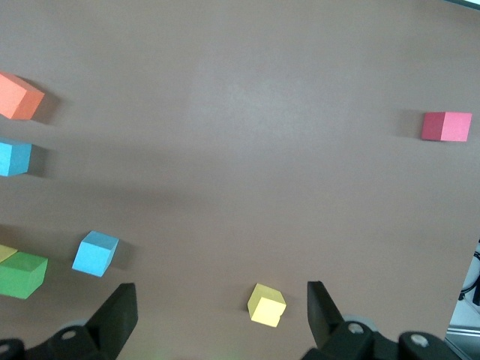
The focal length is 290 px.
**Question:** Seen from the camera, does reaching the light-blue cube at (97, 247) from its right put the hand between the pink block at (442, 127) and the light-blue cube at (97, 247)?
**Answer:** Yes.

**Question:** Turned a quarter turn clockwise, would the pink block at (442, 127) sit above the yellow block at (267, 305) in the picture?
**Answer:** No.

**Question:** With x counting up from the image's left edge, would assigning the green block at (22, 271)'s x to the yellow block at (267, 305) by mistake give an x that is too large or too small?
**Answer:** Too small.

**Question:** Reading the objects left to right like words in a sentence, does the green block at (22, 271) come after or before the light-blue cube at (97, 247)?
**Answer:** Before.

